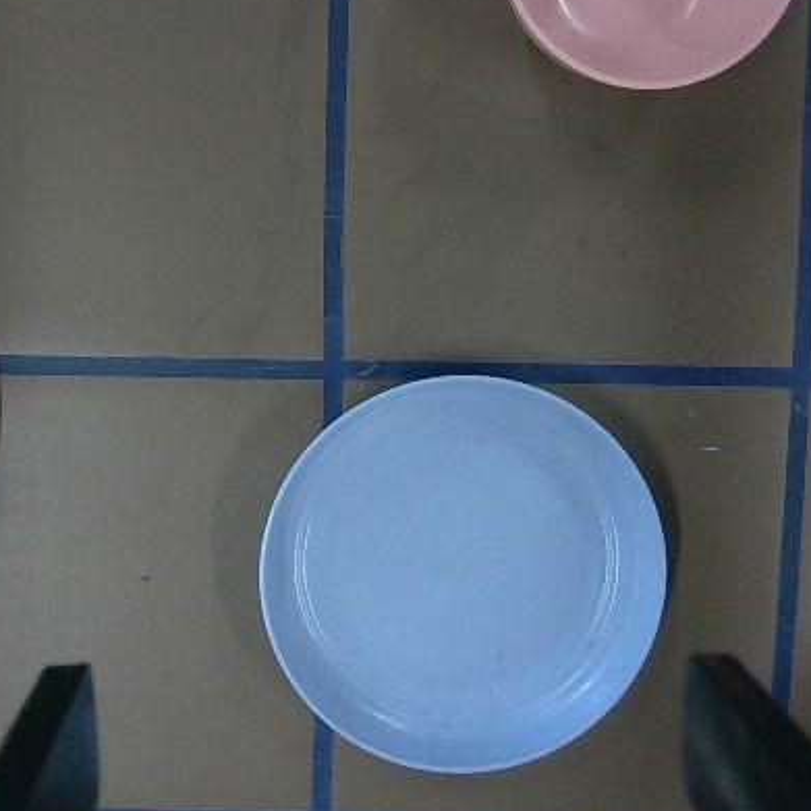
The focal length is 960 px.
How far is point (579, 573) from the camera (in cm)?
49.7
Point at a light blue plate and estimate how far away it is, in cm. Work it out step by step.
Position in the image: (461, 575)
Edges: (319, 718), (607, 430)
Apparent size = √((607 − 319)² + (718 − 430)²) = 407 px
Real size ≈ 20.4 cm
Distance = focal length × real size ÷ apparent size = 960 × 20.4 ÷ 407 = 48.1 cm
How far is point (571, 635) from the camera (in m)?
0.499
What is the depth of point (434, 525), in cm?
49.5
